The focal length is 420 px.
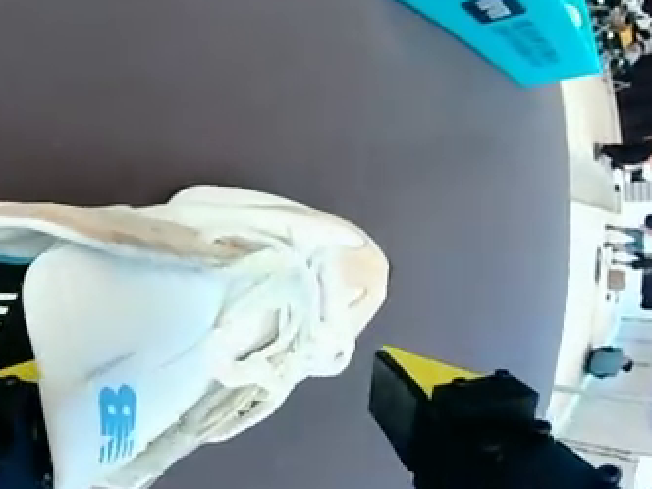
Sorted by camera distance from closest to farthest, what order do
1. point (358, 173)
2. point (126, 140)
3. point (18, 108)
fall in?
point (18, 108), point (126, 140), point (358, 173)

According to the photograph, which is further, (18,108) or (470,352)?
(470,352)

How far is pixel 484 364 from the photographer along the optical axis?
0.49 meters

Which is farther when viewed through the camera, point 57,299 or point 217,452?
point 217,452

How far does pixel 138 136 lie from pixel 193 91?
4.2 cm

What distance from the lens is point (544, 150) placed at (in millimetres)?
633

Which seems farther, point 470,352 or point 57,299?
point 470,352

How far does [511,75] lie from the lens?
0.51 metres

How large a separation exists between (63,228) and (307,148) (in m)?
0.20

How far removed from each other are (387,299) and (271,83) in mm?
190

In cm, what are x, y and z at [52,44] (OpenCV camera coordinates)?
(-13.1, -9.8, 15.2)

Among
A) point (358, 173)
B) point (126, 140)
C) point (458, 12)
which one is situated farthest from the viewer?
point (458, 12)

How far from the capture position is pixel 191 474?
22.4 centimetres

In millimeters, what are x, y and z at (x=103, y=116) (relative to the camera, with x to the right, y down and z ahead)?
(-109, -63, 176)

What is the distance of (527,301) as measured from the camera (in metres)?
0.58

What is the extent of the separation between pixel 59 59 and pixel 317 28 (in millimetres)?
181

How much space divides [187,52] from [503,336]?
0.51 metres

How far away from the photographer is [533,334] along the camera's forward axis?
62.2cm

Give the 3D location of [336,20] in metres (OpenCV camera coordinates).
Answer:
(0.015, -0.168, 0.283)

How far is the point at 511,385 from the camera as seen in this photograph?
8.1 centimetres

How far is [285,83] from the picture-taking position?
253 millimetres

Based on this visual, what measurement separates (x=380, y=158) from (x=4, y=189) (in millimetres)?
259

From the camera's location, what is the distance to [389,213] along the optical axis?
0.33 metres
